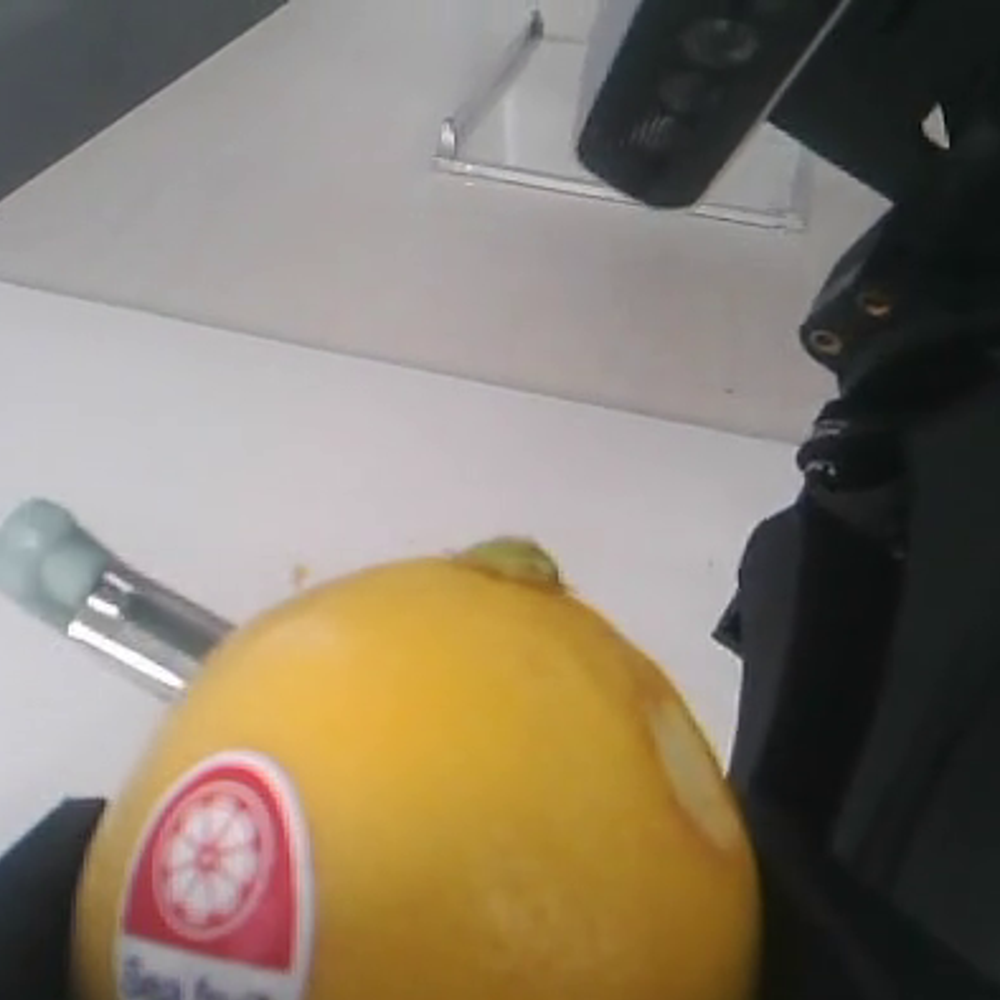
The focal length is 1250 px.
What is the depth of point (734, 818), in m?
0.099
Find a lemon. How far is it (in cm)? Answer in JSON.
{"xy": [430, 889], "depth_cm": 8.4}
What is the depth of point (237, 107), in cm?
89.8
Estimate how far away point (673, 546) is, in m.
0.488
